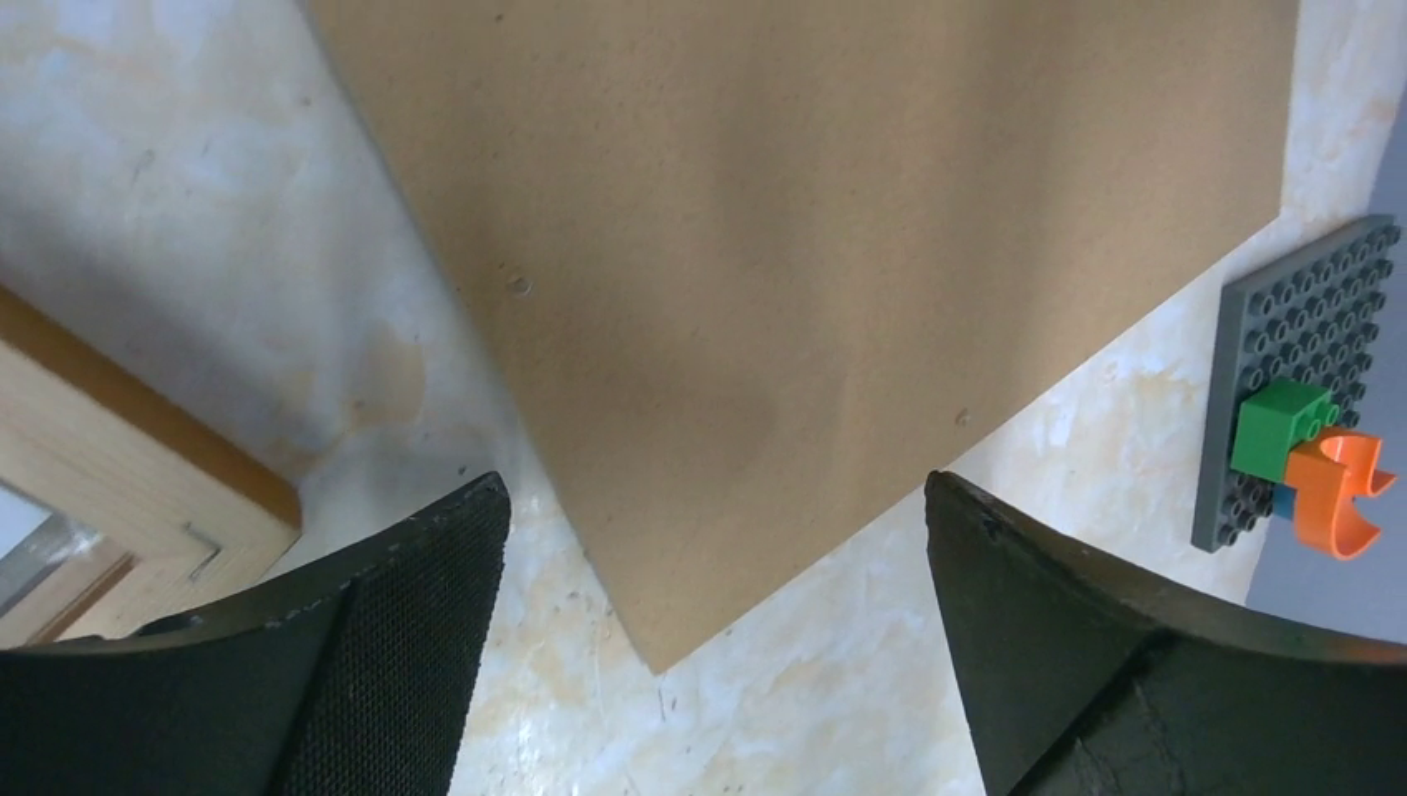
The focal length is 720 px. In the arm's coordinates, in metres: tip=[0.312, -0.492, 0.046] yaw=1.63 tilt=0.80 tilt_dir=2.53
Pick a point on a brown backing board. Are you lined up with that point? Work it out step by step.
Brown backing board: pixel (837, 208)
Going straight down, the gripper lands at: (662, 458)
Error right in the image: about 0.046 m
Error up in the image: about 0.056 m
Image right, in the arm's axes = (cos(yaw), sin(yaw)) = (cos(1.63), sin(1.63)) = (-0.059, 0.998)
Image up, in the arm's axes = (-sin(yaw), cos(yaw)) = (-0.998, -0.059)
Move = error right * image right + error up * image up = 0.046 * (-0.059, 0.998) + 0.056 * (-0.998, -0.059) = (-0.059, 0.043) m
Target = tip + move = (0.312, -0.492) + (-0.059, 0.043) = (0.253, -0.449) m
Distance to move = sqrt((-0.059)^2 + 0.043^2) = 0.073 m
Lined up (within 0.02 m)? 0.073 >= 0.02, so no
